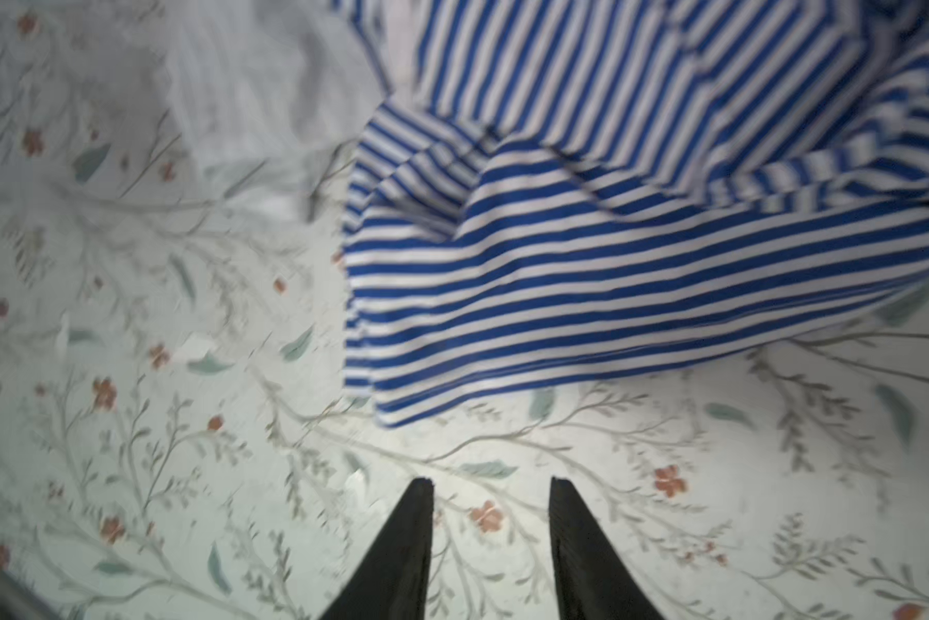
hand-cam up/down offset from the gripper's centerline to the striped cloth seen at <645, 188> - 6.3 centimeters up
the striped cloth seen at <645, 188> horizontal side vs hand - right
the striped cloth seen at <645, 188> depth along approach from fingertips - 9.1 centimeters
